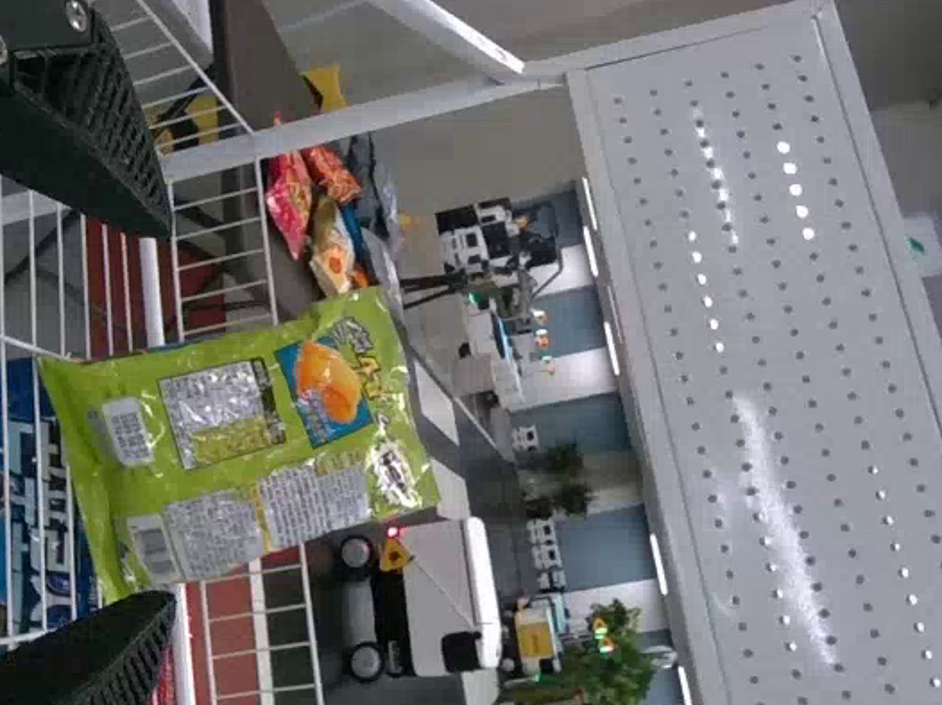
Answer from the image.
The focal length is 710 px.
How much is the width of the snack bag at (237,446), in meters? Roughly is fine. ~0.14 m
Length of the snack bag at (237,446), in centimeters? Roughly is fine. ~21 cm
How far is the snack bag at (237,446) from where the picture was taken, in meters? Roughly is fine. ~0.43 m
